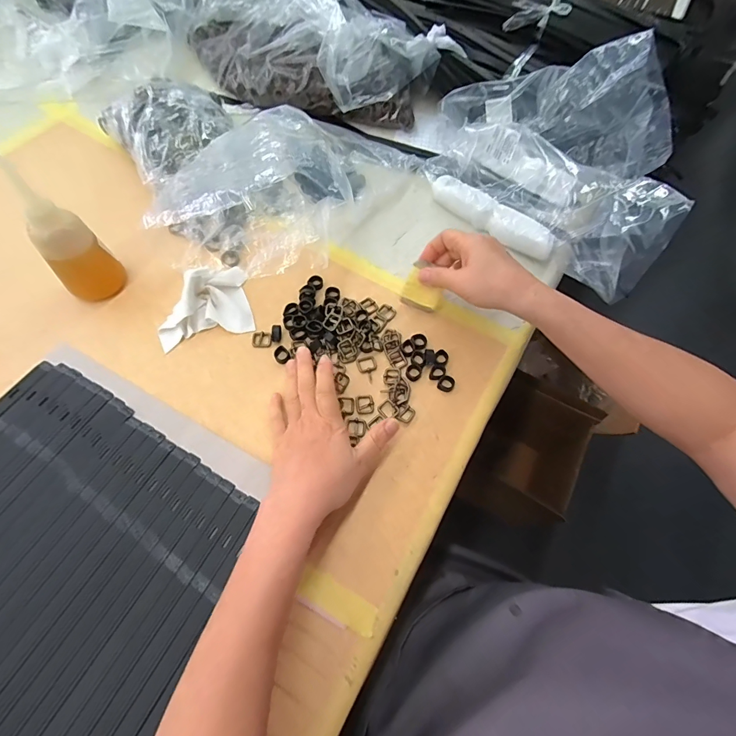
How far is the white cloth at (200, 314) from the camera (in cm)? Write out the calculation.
Endpoints: (158, 330), (251, 308)
Real size ≈ 11.4 cm
Size in the image = √((251 − 158)² + (330 − 308)²) = 96 px
Focal length ≈ 390 px
Distance from the camera = focal length × real size ÷ size in the image = 390 × 11.4 ÷ 96 = 46.3 cm
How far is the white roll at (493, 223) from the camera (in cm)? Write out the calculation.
Endpoints: (430, 184), (552, 251)
Real size ≈ 19.6 cm
Size in the image = √((552 − 430)² + (251 − 184)²) = 139 px
Distance from the camera = focal length × real size ÷ size in the image = 390 × 19.6 ÷ 139 = 55.0 cm
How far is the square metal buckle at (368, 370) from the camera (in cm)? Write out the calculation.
Endpoints: (369, 355), (369, 383)
Real size ≈ 3.2 cm
Size in the image = 383 − 355 = 28 px
Distance from the camera = focal length × real size ÷ size in the image = 390 × 3.2 ÷ 28 = 44.6 cm
